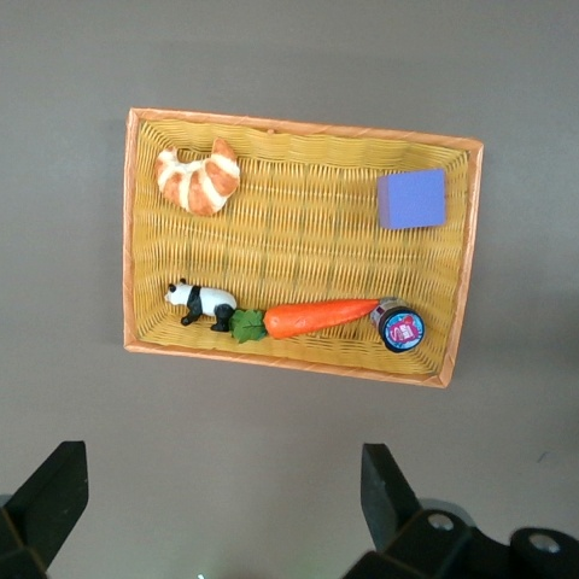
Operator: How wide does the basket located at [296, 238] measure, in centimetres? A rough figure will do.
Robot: The basket located at [296, 238] is roughly 28 centimetres across.
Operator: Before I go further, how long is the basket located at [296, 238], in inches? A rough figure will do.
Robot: Lengthwise, the basket located at [296, 238] comes in at around 16 inches.
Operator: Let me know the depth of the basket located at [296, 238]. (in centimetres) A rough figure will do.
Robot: The distance from the camera to the basket located at [296, 238] is 60 centimetres.
